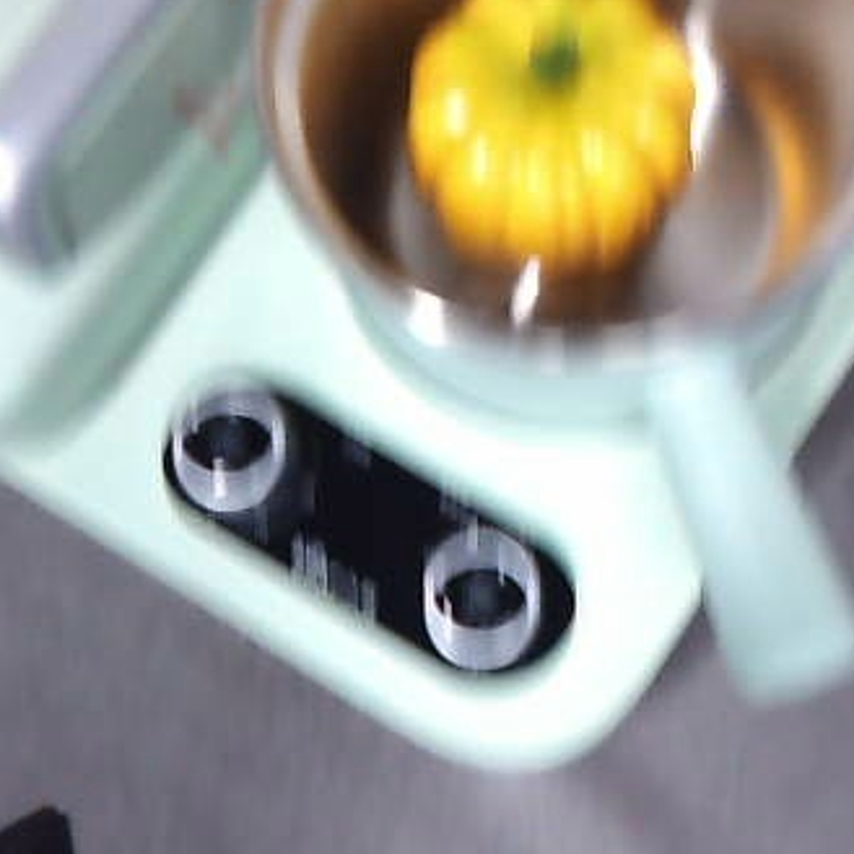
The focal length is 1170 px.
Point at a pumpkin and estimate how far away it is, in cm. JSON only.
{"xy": [554, 105], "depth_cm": 30.5}
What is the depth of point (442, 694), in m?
0.337
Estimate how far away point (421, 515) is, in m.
0.342
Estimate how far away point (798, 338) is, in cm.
33.6
